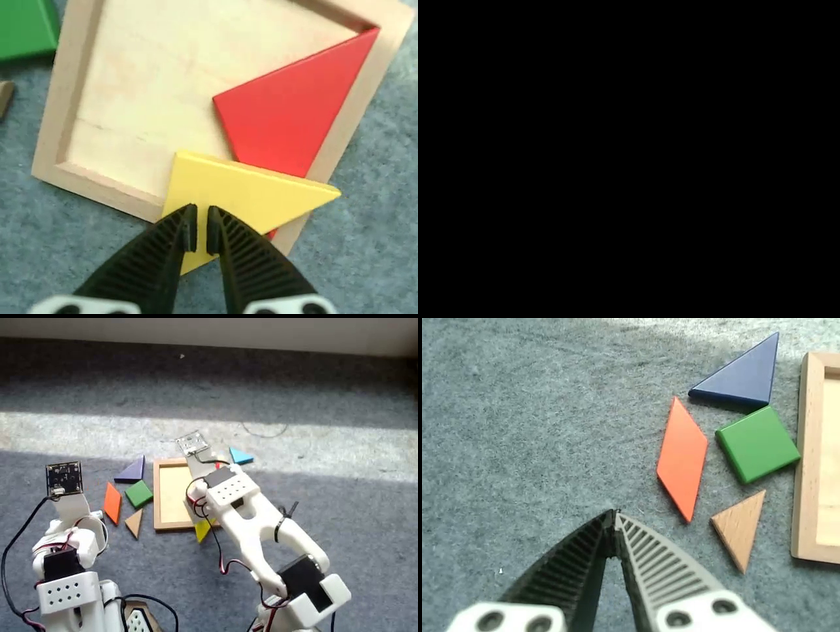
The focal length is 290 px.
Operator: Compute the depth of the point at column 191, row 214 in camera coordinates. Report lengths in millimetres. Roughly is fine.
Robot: 114 mm
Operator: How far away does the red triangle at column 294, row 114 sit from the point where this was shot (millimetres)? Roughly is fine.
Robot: 120 mm
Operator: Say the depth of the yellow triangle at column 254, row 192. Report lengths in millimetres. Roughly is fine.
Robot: 120 mm
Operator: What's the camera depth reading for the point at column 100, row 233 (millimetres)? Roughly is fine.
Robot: 144 mm
